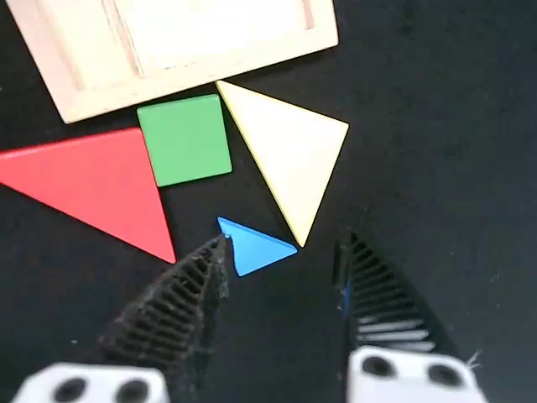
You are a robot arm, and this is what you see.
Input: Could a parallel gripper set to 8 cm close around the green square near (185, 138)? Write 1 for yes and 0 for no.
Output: 1
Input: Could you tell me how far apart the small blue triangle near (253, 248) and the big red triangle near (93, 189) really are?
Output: About 8.1 cm
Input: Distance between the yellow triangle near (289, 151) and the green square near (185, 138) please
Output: About 5.1 cm
